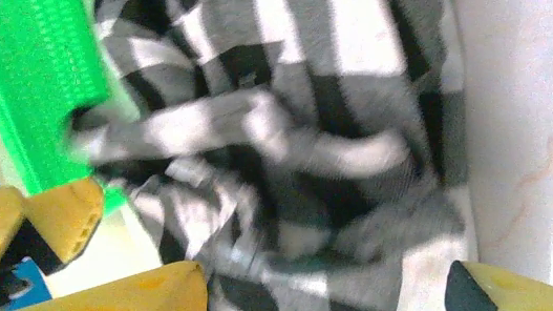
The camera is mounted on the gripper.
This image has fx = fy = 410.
Determine if the end effector, advanced 10 cm along its pointing direction, would still be short of the cloth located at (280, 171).
No.
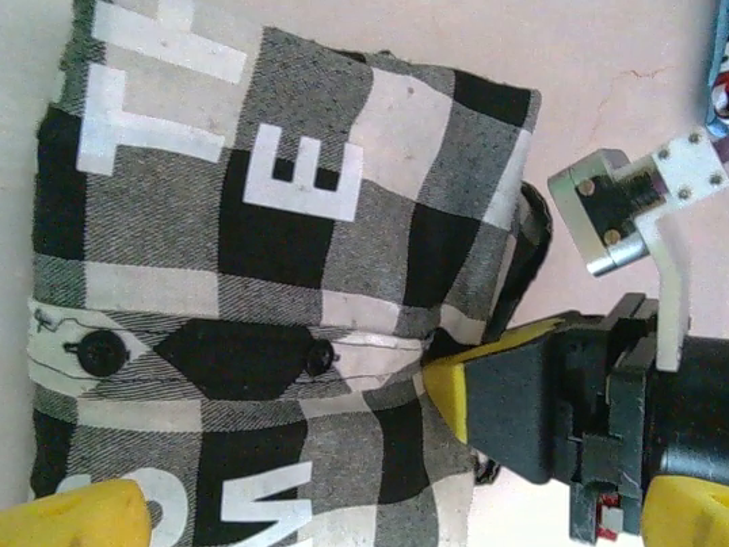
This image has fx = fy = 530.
Determine if the end effector, advanced 5 cm along its pointing direction, would still be short of the cloth located at (283, 220).
Yes.
